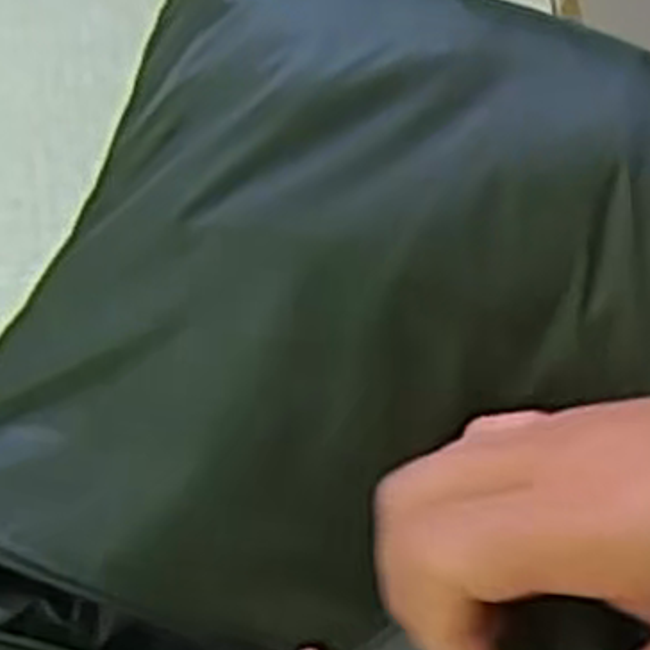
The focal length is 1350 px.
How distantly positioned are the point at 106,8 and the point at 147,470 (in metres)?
0.176

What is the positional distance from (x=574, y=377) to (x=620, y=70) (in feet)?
0.308

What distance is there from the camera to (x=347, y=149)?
368 mm

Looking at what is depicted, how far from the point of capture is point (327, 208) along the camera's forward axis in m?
0.361

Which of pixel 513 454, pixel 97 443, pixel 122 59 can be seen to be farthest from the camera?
pixel 122 59

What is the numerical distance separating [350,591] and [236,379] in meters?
0.066

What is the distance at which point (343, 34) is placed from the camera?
38.9 centimetres

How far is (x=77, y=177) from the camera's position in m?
0.436

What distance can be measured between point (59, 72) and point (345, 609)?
20.1cm

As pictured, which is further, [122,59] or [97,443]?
[122,59]

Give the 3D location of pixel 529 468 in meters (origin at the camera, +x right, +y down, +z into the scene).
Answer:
(0.047, 0.033, 0.308)

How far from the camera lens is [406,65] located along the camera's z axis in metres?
0.383

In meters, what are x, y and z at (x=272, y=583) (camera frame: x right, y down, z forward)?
(-0.014, 0.069, 0.356)

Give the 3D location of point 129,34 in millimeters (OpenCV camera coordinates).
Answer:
(-64, -94, 446)

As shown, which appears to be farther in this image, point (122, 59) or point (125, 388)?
point (122, 59)

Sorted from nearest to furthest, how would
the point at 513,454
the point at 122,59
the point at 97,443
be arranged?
1. the point at 513,454
2. the point at 97,443
3. the point at 122,59

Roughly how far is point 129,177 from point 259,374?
0.070 metres

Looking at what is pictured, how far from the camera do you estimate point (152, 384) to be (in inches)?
13.75

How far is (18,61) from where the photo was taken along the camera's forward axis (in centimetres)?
44.6

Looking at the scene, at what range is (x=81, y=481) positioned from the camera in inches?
13.55

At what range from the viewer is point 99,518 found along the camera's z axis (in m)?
0.343

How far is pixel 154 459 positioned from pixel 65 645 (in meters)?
0.052

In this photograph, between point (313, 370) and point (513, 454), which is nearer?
point (513, 454)
